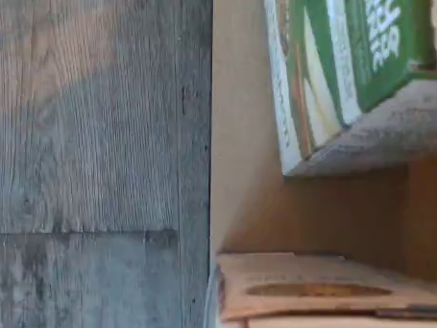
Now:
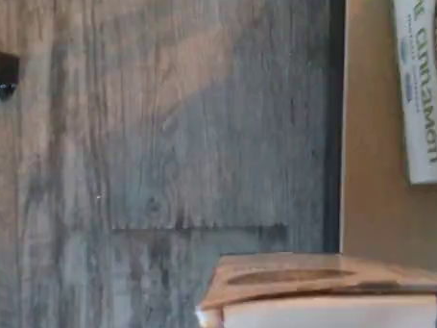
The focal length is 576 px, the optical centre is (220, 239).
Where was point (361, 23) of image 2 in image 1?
out of view
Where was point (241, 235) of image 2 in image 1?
[127, 240]
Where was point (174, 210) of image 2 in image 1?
[51, 212]
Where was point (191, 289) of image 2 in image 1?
[70, 301]
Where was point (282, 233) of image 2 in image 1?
[172, 238]
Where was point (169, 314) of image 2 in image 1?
out of view
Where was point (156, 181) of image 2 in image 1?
[31, 179]
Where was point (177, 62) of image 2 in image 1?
[55, 46]
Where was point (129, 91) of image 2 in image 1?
[2, 80]
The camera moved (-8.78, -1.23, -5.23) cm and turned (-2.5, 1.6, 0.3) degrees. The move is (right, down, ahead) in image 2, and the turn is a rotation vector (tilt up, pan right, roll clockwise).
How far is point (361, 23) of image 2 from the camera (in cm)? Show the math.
Match in image 1: out of view, so can't triangulate
Depth by eye ~ 34.1 cm
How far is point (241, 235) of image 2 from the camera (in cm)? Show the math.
Match in image 1: (127, 240)
Lens distortion: small
With the camera's turn undone = (127, 240) rotated by (2.5, -1.6, -0.3) degrees = (110, 215)
Shift in x = 110 - 241 = -131 px
Pixels from centre = 110 - 220 = -110 px
Depth = (focal length * move right - pixels from centre * move ahead) / shift = (576 * (-8.78) - (-110) * (-5.23)) / (-131) = (-5057.28 - 575.3) / (-131) = -5632.58 / (-131) = 43.0 cm
